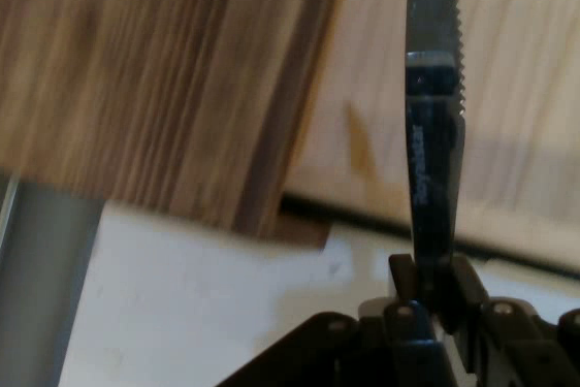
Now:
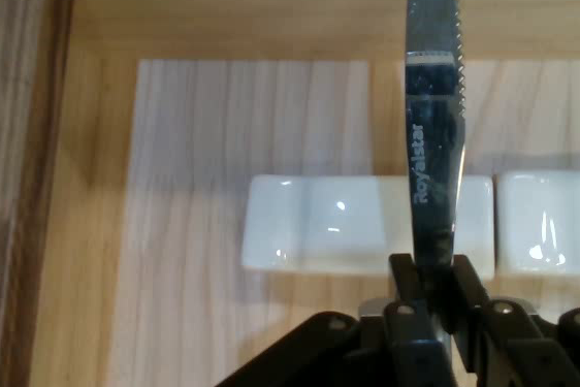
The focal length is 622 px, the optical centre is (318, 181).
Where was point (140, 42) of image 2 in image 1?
out of view
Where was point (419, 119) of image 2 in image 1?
moved
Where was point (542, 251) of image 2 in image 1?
out of view
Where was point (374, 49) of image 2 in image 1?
out of view
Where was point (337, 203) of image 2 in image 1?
out of view
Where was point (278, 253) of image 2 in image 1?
out of view
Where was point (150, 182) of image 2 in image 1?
out of view
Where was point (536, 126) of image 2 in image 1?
out of view
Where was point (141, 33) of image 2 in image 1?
out of view
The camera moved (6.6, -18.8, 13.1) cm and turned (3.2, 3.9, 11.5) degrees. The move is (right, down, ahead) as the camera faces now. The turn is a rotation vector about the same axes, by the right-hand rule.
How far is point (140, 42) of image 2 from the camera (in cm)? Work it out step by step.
Same point in image 1: out of view, so can't triangulate
Depth ~ 30.5 cm
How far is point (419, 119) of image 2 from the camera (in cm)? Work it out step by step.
Same point in image 1: it moved, so can't triangulate
Depth ~ 16.8 cm
